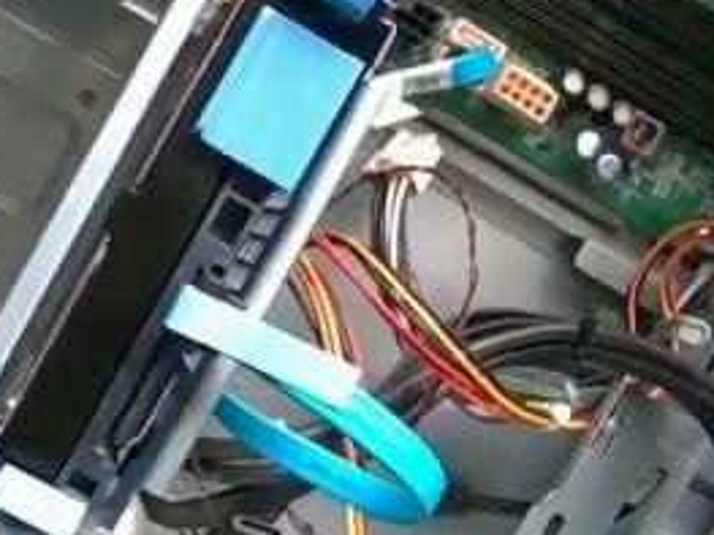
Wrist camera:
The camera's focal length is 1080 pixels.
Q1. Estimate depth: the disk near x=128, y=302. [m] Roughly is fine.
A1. Around 0.19 meters

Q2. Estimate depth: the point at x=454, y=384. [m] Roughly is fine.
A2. Around 0.29 meters

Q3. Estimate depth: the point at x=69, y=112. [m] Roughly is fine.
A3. Around 0.33 meters

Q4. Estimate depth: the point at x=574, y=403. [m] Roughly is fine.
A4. Around 0.34 meters

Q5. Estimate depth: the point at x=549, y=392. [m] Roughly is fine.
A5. Around 0.35 meters

